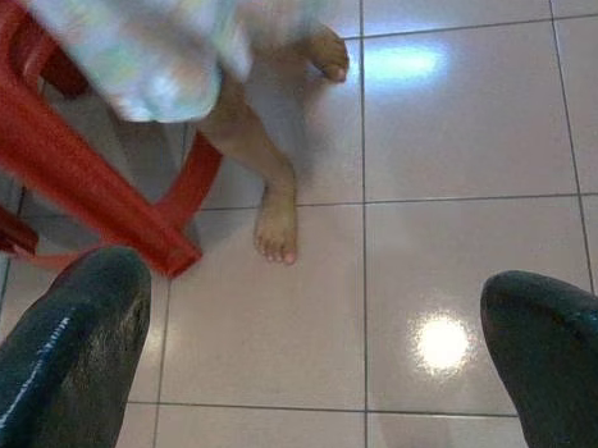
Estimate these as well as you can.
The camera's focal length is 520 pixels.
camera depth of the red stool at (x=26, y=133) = 49.8 centimetres
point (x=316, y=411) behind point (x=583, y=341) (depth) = 65.9 centimetres
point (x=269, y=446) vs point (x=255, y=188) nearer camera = Point (x=269, y=446)
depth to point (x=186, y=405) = 76.5 centimetres
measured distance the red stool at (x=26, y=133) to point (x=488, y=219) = 60.8 centimetres
